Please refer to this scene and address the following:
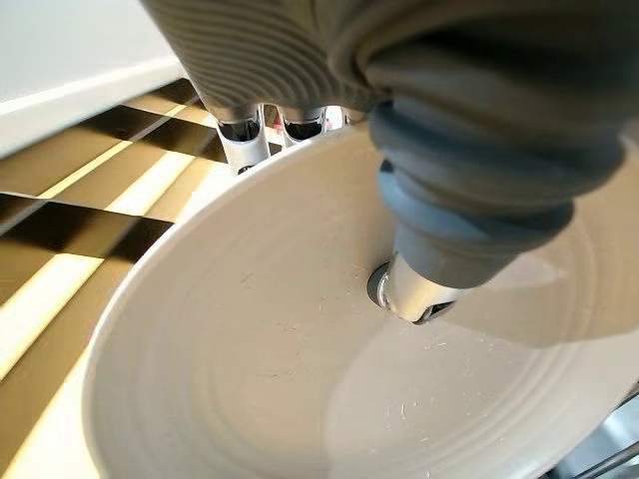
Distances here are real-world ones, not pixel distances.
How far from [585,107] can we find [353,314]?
10.8 cm

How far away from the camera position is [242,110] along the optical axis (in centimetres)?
10.2

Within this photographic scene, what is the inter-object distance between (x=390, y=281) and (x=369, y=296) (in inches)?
1.11

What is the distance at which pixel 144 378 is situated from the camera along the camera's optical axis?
10.7cm

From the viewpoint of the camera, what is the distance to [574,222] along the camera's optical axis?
122 mm

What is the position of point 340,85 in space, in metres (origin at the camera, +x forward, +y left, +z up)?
(0.078, -0.004, 0.043)

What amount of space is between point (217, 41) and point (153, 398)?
11.3 cm

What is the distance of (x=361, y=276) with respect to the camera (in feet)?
0.42

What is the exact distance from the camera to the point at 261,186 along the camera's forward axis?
0.283ft

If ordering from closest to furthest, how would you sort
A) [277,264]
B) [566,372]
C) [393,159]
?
1. [393,159]
2. [277,264]
3. [566,372]

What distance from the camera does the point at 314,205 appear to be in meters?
0.10

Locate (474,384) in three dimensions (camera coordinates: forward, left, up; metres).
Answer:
(0.174, -0.081, -0.069)

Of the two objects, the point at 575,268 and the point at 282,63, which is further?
the point at 575,268

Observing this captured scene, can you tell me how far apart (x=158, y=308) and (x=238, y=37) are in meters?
0.08

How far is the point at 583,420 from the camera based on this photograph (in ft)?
0.56

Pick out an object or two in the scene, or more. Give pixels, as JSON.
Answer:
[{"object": "white plate", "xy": [251, 348]}]

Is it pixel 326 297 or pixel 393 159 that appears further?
pixel 326 297

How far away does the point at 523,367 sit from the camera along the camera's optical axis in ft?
0.56
